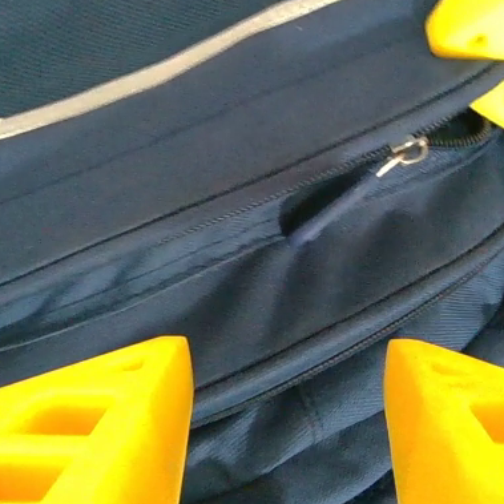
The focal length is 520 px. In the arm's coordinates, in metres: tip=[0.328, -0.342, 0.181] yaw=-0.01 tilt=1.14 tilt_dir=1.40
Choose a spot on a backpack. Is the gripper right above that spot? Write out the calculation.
Backpack: pixel (172, 119)
Spot straight below the gripper: (166, 474)
Gap right in the picture ≈ -0.028 m
Gap up in the picture ≈ 0.076 m
Picture right, in the arm's axes = (cos(yaw), sin(yaw)) = (cos(-0.01), sin(-0.01)) = (1.000, -0.010)
Picture up, in the arm's axes = (-sin(yaw), cos(yaw)) = (0.010, 1.000)
Move = gap right · picture right + gap up · picture up = -0.028 · (1.000, -0.010) + 0.076 · (0.010, 1.000) = (-0.027, 0.076) m
Target = tip + move = (0.328, -0.342) + (-0.027, 0.076) = (0.301, -0.266) m
Distance to move = √((-0.027)² + 0.076²) = 0.081 m
Lined up (within 0.02 m)? 0.081 ≥ 0.02, so no
